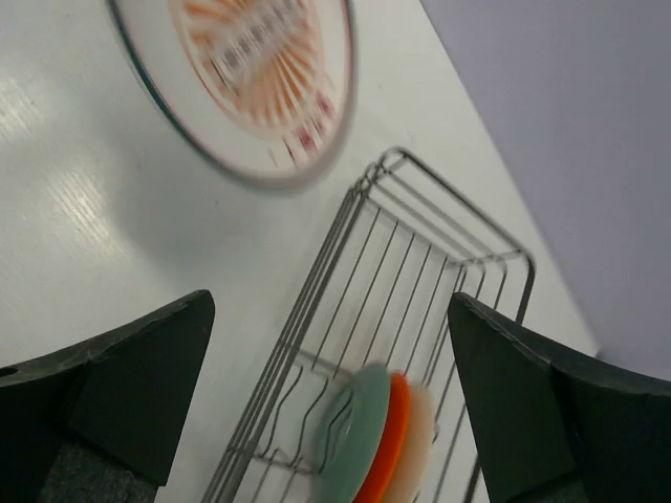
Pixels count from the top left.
| camera-to-surface at (502, 413) distance | 0.098 meters |
| distance camera to the surface at (324, 377) | 0.462 meters |
| the surface at (207, 265) depth (from camera) | 0.408 meters |
